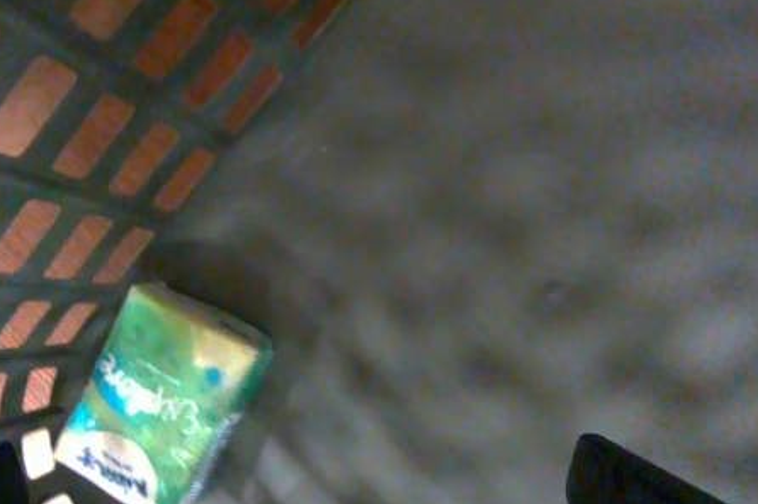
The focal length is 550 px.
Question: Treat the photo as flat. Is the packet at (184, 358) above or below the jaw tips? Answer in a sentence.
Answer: In the photo, the packet at (184, 358) is above the jaw tips.

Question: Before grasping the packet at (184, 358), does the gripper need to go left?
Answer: yes

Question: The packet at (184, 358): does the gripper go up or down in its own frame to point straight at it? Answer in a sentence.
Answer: For pointing at the packet at (184, 358), the required vertical shift in the end effector's frame is down.

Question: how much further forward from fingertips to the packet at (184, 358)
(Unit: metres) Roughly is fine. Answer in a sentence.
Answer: Only counting the approach direction, the packet at (184, 358) is forward of the fingertip plane by 0.09 metres.

